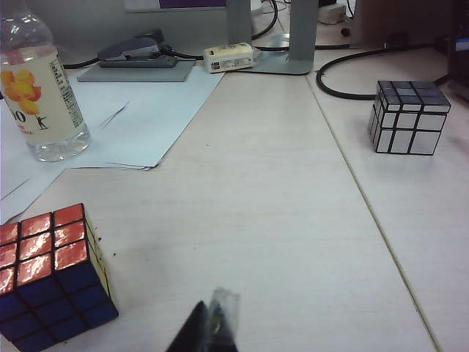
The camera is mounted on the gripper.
Q1. What lateral offset do the fingertips have to make up to be aligned with the bottle seen at (37, 89)?
A1. My estimate is 19.0 centimetres left.

Q2. Sideways, where's the cube seen at (409, 110) compared to the fingertips?
A2. About 16.6 centimetres right.

Q3. From the fingertips, how far forward (along the gripper axis) is the bottle seen at (37, 89)?
A3. The bottle seen at (37, 89) is 25.0 centimetres ahead.

